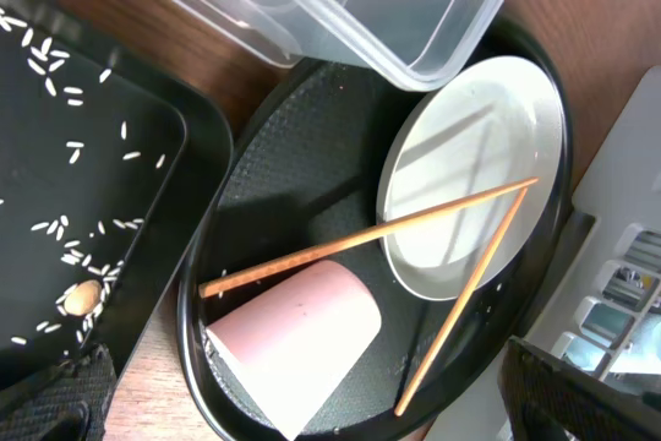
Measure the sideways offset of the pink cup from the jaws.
0.4 in to the left.
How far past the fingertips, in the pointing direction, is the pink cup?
Approx. 3.4 in.
